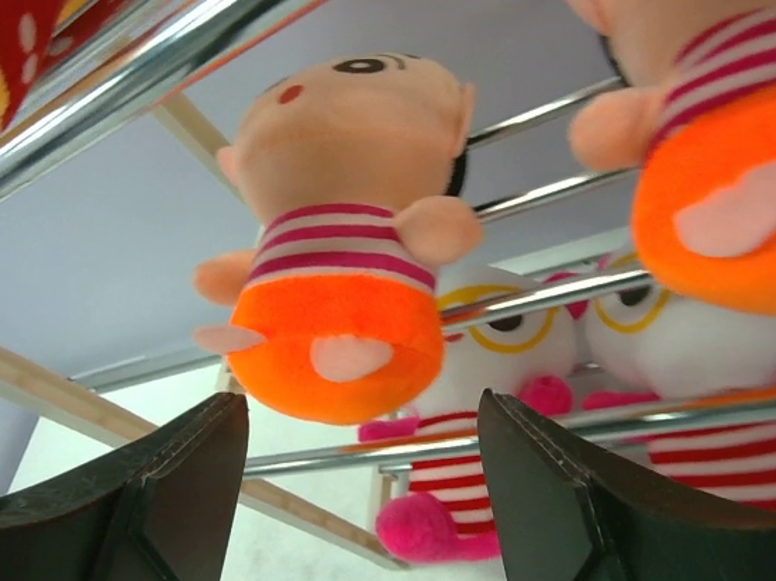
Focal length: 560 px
required lateral move for the chrome rod at x=614, y=426 ... Right
the stuffed toy at x=345, y=156 left/right from fingers ... 0.4 cm left
the stuffed toy at x=345, y=156 along-axis offset from the gripper tips ... 10.5 cm
